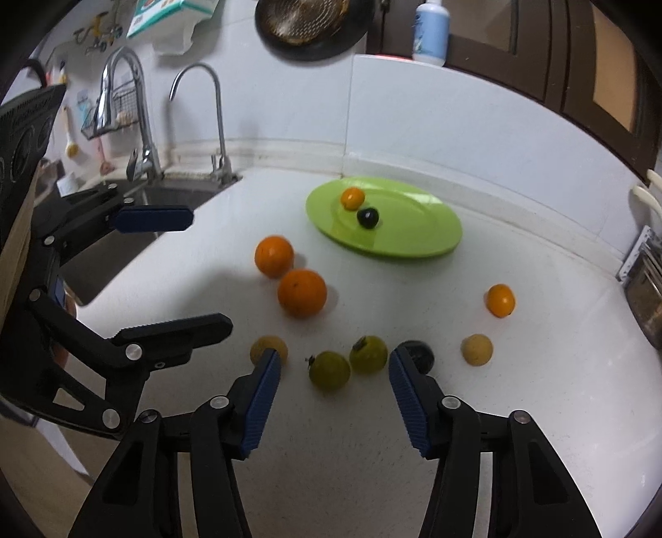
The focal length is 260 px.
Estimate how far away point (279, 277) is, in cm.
25.1
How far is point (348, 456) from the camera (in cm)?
13.7
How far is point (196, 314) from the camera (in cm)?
21.1
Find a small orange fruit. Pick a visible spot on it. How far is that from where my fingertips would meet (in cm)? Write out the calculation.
Where the fingertips would meet: at (336, 354), depth ≈ 12.9 cm
Small orange fruit: at (302, 288), depth ≈ 19.9 cm
Ahead = object depth − fingertip depth = 19.9 − 12.9 = 7.0 cm
Right of the fingertips ≈ -2.6 cm
Down from the fingertips ≈ -3.3 cm
Distance = √(ahead² + right² + down²) = √(7.0² + (-2.6)² + (-3.3)²) = 8.2 cm
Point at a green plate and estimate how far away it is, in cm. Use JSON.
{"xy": [417, 224], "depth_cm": 33.3}
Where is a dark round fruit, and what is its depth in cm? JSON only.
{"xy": [368, 217], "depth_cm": 30.4}
